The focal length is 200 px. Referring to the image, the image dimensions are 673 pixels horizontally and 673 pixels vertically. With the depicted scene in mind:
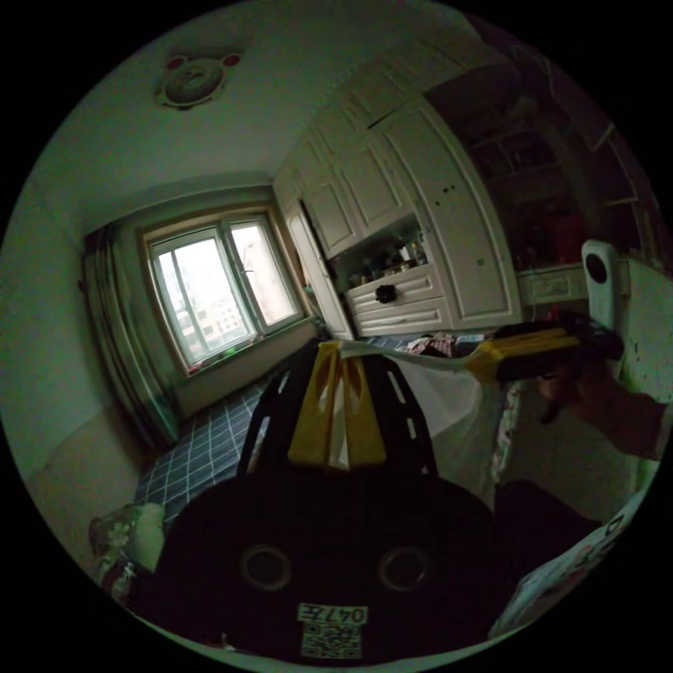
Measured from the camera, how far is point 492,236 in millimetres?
1151

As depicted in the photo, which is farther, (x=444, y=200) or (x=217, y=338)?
(x=217, y=338)

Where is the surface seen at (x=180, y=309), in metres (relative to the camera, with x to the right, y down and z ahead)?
(-2.137, -0.477, 2.125)

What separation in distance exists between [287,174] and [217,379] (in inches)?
116.71

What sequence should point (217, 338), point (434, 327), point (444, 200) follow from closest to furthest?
point (444, 200) < point (434, 327) < point (217, 338)

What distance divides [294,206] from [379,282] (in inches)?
63.11

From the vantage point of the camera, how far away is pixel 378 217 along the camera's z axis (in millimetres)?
1708

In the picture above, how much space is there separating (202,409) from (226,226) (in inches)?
102.09

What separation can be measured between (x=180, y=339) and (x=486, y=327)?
343.9 cm

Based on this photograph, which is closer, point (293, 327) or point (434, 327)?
point (434, 327)

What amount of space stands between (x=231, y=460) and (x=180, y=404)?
4.532ft

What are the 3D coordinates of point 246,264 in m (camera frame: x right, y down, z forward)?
(-1.395, -1.203, 2.633)

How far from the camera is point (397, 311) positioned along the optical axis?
2104 mm

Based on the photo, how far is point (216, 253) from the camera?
7.989 ft

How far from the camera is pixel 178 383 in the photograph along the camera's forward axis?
1.866 meters

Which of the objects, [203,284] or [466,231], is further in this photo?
[203,284]

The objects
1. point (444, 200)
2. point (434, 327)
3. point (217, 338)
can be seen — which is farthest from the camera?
point (217, 338)

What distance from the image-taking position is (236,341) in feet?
8.575

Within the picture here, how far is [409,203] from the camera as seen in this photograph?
1.432 m

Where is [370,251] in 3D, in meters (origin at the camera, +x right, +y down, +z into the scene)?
(0.409, -1.242, 2.438)

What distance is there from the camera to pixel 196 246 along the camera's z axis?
88.03 inches

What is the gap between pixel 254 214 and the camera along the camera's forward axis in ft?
8.684

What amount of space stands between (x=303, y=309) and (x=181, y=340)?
189.4cm
